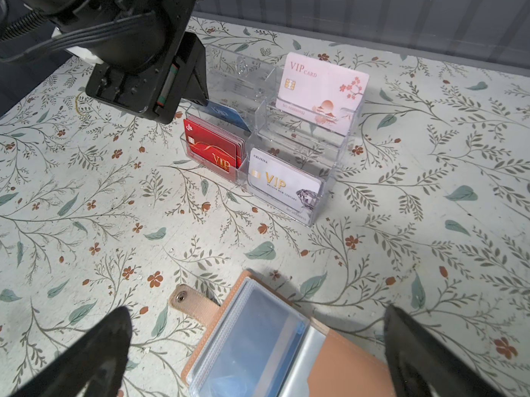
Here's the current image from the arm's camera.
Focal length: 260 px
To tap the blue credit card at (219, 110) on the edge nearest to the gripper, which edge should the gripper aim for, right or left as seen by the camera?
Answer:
right
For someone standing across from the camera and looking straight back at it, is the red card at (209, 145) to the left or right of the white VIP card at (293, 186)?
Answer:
right
